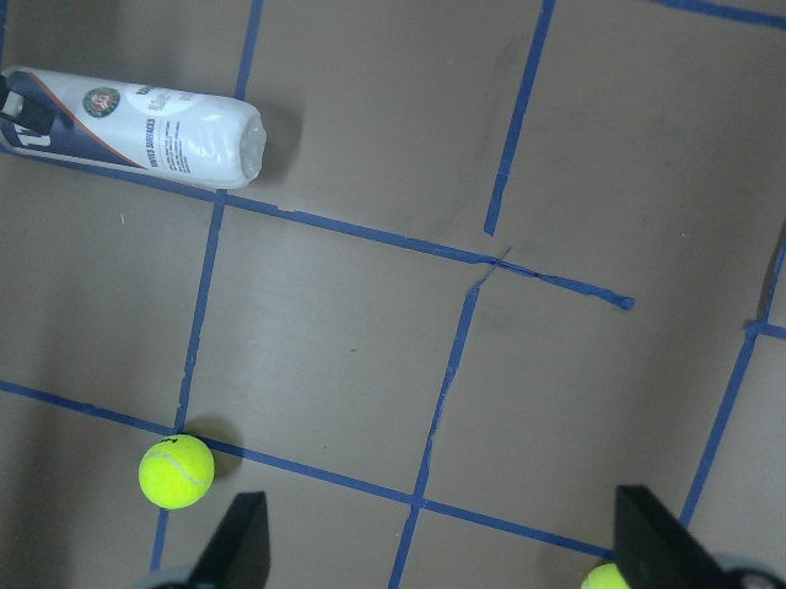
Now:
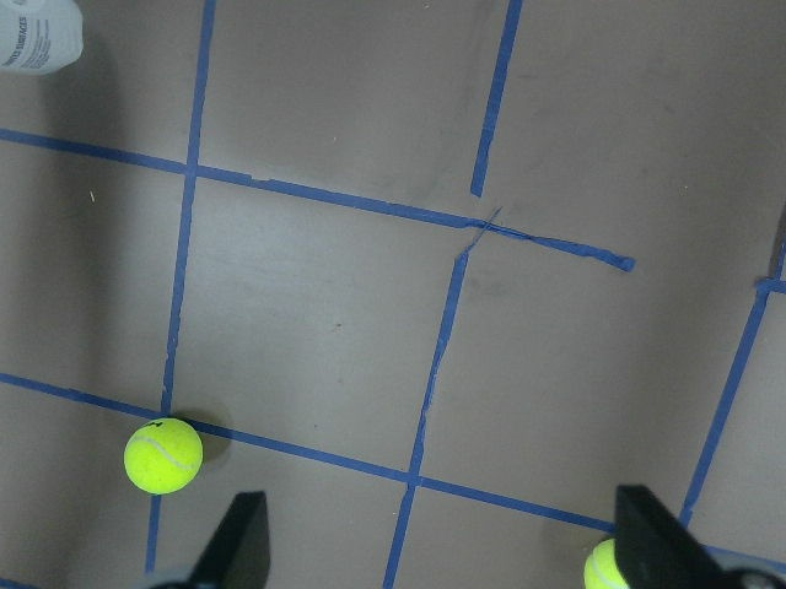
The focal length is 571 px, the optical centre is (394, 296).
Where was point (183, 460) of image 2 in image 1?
[196, 476]
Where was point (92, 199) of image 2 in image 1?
[122, 221]
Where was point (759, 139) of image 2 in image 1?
[750, 194]
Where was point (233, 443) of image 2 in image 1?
[244, 461]
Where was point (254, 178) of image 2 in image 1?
[281, 209]
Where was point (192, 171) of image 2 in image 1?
[221, 199]
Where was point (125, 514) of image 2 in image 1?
[133, 529]
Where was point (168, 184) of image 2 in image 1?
[198, 211]
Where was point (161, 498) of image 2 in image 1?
[171, 513]
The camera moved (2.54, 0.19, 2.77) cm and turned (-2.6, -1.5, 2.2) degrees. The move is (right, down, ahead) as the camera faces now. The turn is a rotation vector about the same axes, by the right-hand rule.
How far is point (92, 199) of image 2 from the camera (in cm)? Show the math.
In image 1: (122, 221)
Lens distortion: small
Without the rotation = (122, 221) rotated by (2.6, 1.5, -2.2) degrees = (135, 206)
Shift in x = 135 - 92 = 43 px
Pixels from centre = 135 - 394 = -259 px
Depth = (focal length × move right - pixels from centre × move ahead) / shift = (571 × 2.54 - (-259) × 2.77) / 43 = (1450.34 - (-717.43)) / 43 = 2167.77 / 43 = 50.4 cm
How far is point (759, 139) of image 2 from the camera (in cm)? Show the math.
In image 1: (750, 194)
Lens distortion: small
Without the rotation = (750, 194) rotated by (2.6, 1.5, -2.2) degrees = (770, 151)
Shift in y = 151 - 139 = 12 px
Pixels from centre = 151 - 296 = -145 px
Depth = (focal length × move down - pixels from centre × move ahead) / shift = (571 × 0.19 - (-145) × 2.77) / 12 = (108.49 - (-401.65)) / 12 = 510.14 / 12 = 42.5 cm
